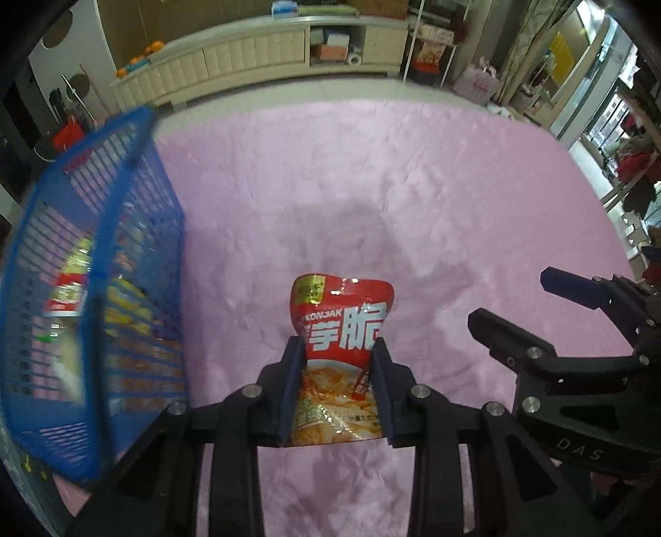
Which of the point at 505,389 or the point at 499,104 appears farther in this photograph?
the point at 499,104

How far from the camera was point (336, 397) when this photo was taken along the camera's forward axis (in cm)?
9.1

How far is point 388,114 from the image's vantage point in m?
0.300

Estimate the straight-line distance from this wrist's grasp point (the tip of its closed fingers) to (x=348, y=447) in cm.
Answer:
8.7

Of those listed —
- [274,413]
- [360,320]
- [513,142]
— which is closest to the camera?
[274,413]

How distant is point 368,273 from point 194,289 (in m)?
0.145

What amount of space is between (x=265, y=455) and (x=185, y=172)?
0.294 m

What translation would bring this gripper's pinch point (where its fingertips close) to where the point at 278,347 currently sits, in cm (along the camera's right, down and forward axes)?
(-4.0, 1.5, 4.5)

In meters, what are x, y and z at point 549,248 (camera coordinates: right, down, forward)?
(0.267, -0.036, 0.229)

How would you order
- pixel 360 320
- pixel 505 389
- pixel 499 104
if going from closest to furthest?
1. pixel 360 320
2. pixel 505 389
3. pixel 499 104

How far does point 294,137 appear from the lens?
0.876ft

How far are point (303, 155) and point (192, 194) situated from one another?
5.05 inches

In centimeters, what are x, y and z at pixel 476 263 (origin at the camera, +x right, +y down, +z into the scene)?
(13.4, -1.4, 21.2)

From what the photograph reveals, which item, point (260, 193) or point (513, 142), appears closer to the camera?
point (260, 193)

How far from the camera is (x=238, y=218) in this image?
0.217 meters

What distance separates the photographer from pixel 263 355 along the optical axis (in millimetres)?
172

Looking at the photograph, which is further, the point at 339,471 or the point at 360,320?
the point at 339,471

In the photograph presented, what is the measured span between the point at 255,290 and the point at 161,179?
5.02 inches

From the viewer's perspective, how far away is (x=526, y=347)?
0.076 m

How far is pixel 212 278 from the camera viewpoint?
0.633 ft

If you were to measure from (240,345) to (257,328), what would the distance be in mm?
18

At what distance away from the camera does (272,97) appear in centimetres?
100.9

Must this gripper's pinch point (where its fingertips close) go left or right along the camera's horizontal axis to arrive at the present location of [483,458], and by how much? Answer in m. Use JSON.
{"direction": "right", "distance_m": 0.042}

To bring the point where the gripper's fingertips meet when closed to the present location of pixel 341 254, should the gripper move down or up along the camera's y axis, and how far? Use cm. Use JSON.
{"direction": "up", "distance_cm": 5.4}

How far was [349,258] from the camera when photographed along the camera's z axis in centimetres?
20.6

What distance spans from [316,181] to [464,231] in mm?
156

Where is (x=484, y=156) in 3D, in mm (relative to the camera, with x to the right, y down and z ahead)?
(214, -173, 283)
